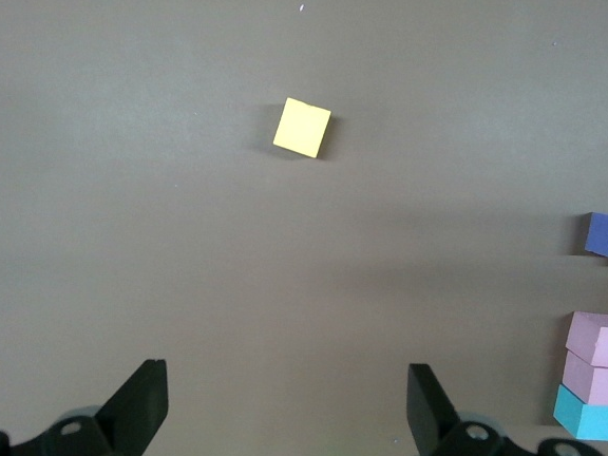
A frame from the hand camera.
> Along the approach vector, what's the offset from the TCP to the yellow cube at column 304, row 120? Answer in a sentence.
Projected onto the approach axis, the distance from the fingertips to the yellow cube at column 304, row 120 comes to 382 mm.
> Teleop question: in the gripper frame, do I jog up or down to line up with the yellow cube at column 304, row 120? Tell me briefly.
Move up.
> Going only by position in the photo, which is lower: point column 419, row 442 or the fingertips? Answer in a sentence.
Point column 419, row 442 is lower in the photo.
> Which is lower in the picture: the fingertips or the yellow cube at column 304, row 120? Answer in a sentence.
In the picture, the fingertips appear lower than the yellow cube at column 304, row 120.
